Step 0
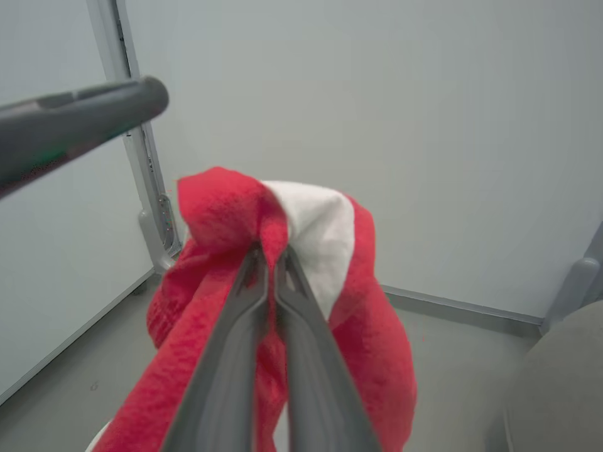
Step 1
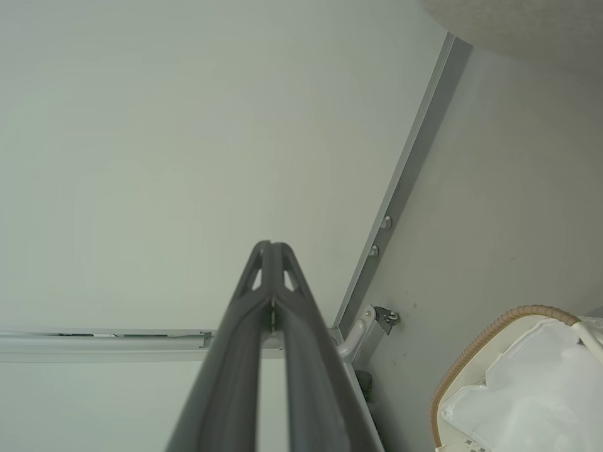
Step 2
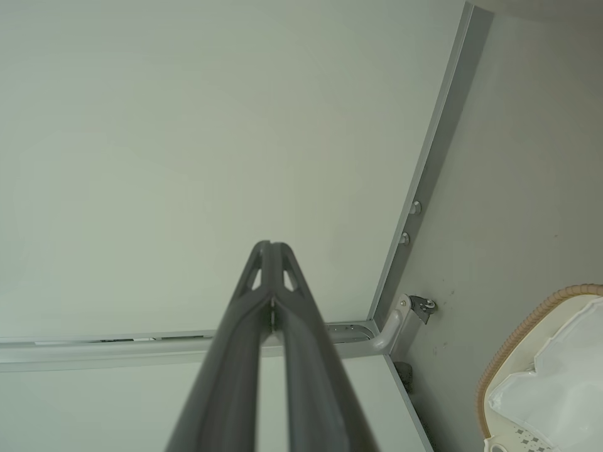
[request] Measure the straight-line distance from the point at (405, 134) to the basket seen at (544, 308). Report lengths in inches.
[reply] 16.8
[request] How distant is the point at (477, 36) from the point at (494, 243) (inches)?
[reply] 15.8
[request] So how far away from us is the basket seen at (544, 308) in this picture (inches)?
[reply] 14.5
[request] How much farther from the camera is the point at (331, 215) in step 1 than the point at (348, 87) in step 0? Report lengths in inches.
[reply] 7.7
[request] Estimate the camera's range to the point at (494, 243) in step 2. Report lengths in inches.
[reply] 24.6
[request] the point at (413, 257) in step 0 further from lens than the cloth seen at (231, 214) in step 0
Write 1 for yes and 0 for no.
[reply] 1
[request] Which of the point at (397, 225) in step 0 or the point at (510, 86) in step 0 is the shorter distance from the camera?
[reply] point at (510, 86) in step 0
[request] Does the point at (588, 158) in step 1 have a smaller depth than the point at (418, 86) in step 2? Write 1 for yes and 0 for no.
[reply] 1
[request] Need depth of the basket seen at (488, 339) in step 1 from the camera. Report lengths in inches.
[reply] 16.1
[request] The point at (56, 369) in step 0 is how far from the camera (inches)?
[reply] 23.7
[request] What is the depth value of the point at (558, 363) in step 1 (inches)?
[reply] 16.1
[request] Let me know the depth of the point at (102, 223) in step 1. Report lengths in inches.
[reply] 25.1
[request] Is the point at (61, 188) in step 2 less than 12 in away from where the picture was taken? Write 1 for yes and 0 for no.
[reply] 0
